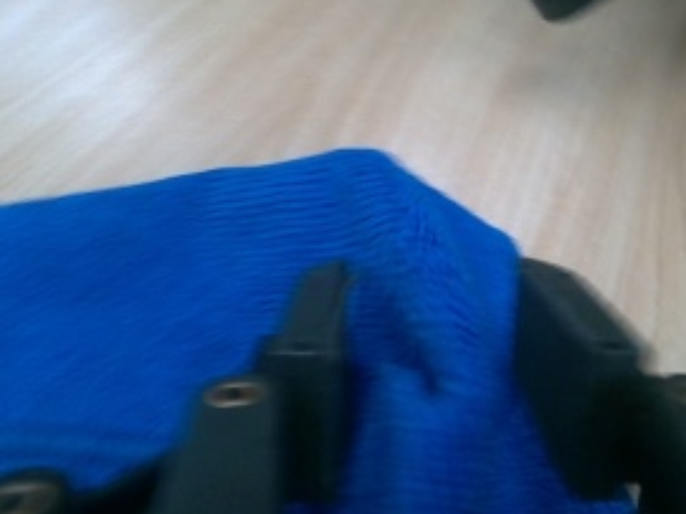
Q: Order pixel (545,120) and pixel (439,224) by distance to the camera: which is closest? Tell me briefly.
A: Looks like pixel (439,224).
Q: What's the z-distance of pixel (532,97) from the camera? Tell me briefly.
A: Its depth is about 18.6 cm.
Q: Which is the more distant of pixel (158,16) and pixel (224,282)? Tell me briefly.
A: My answer is pixel (158,16).
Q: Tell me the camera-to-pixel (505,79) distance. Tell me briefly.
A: Around 19.1 cm.
